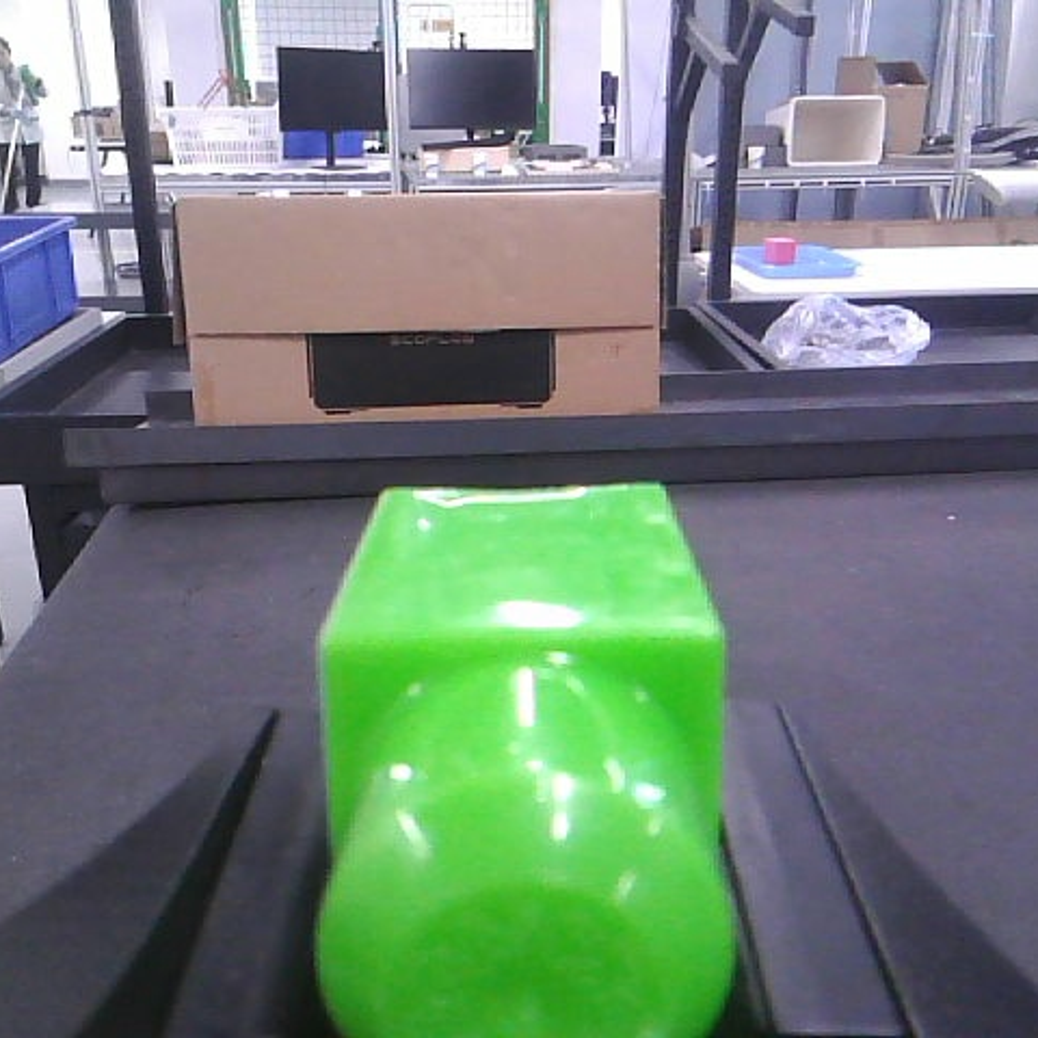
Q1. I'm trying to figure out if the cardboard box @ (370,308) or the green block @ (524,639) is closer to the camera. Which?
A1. green block

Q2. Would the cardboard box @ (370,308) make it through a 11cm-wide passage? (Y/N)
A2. N.

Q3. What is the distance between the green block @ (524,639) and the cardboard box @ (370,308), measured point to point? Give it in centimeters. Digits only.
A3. 91.5

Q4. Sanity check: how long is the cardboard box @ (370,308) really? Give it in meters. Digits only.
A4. 0.433

